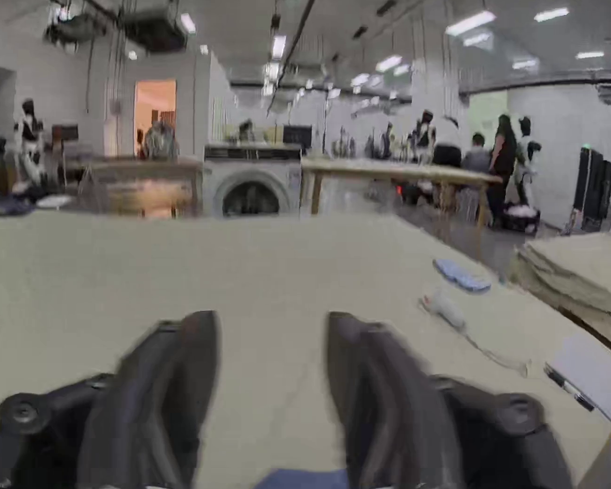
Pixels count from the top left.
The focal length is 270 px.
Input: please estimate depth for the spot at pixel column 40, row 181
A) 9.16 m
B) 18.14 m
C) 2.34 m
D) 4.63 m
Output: C) 2.34 m
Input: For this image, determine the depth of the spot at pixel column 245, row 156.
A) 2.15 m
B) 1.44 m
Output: B) 1.44 m
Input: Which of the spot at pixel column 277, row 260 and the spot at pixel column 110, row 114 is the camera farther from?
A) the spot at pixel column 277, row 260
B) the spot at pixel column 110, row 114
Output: B) the spot at pixel column 110, row 114
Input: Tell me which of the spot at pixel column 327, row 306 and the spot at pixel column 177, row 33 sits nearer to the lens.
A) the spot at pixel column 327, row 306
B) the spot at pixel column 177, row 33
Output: A) the spot at pixel column 327, row 306
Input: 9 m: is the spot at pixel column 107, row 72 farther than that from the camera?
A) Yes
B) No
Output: B) No
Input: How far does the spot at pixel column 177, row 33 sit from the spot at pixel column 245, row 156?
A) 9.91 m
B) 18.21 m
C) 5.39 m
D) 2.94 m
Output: C) 5.39 m
